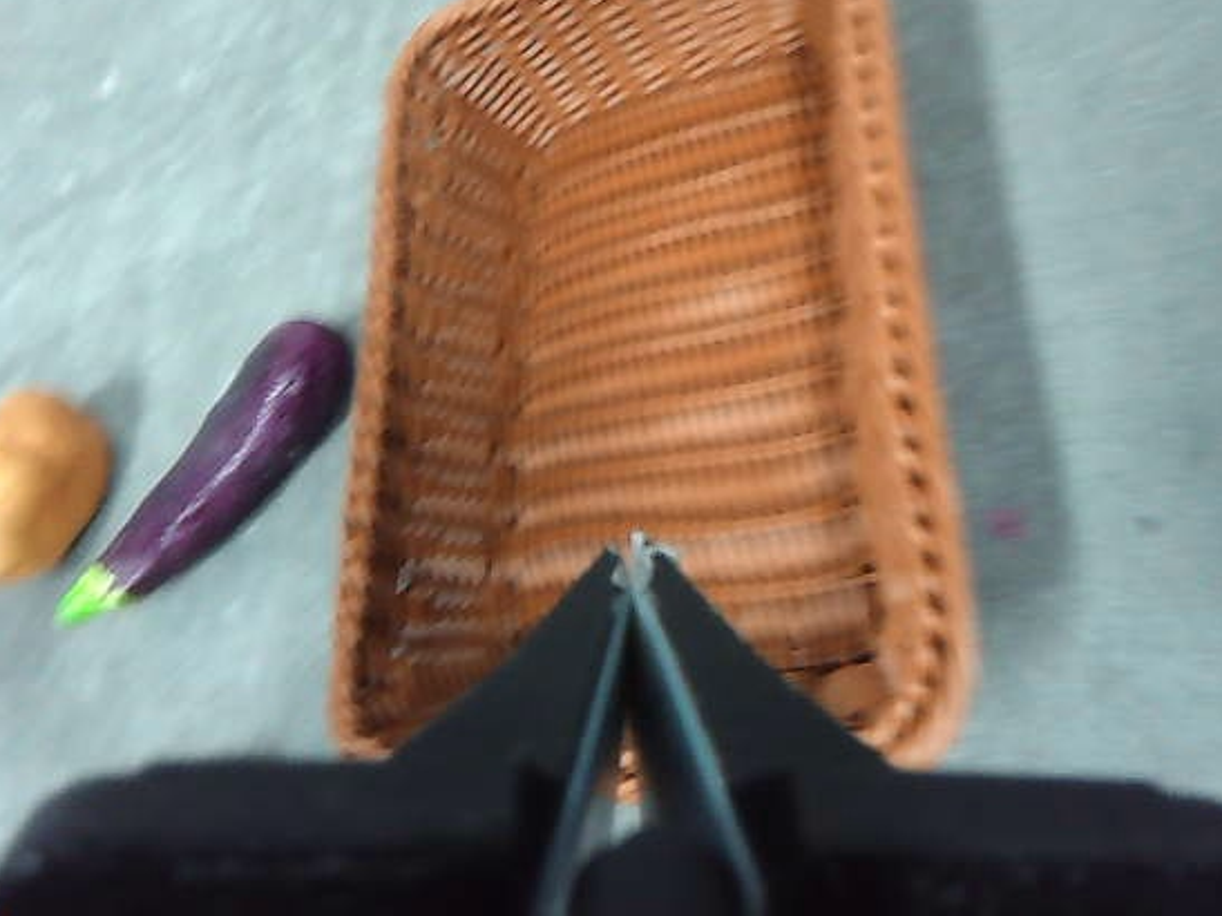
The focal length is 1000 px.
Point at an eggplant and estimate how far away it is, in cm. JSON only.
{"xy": [222, 459], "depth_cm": 42.0}
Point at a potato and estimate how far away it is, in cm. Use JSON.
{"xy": [25, 488], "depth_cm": 45.3}
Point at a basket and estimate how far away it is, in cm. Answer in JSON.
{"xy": [648, 291], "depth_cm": 36.0}
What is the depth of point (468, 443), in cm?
34.6
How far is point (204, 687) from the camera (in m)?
0.42
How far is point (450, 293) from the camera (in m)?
0.35
